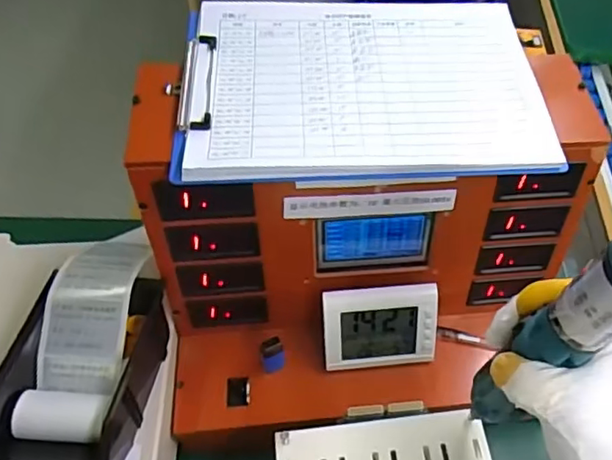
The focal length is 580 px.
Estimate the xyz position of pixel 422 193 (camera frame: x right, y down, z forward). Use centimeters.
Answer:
(10.4, -3.2, 50.5)

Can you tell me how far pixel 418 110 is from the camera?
1.588 feet

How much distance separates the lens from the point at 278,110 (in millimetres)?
488

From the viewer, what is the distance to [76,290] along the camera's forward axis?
549mm

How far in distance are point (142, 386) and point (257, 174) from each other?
0.774 feet

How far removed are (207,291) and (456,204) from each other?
0.255 m

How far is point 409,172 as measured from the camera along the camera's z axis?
474 millimetres

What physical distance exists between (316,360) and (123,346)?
183 mm

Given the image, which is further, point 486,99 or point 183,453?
point 183,453

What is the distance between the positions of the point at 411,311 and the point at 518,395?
259 mm

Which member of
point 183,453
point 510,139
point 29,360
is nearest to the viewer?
point 510,139

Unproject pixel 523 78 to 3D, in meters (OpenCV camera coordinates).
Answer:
(0.193, -0.135, 0.500)

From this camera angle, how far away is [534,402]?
0.295 metres

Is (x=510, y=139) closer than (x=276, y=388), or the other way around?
(x=510, y=139)

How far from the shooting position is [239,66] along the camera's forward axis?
20.58 inches

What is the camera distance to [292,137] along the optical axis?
18.41 inches

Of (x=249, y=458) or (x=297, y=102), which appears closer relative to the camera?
(x=297, y=102)

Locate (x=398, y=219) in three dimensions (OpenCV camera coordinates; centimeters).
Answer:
(8.7, -1.0, 53.5)

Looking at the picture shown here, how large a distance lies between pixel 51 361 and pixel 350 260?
0.927 ft

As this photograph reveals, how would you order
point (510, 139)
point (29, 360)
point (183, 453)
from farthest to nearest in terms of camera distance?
point (183, 453) → point (29, 360) → point (510, 139)

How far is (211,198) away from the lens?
1.635 ft

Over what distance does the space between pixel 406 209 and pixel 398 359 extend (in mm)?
166

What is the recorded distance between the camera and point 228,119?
1.580 feet
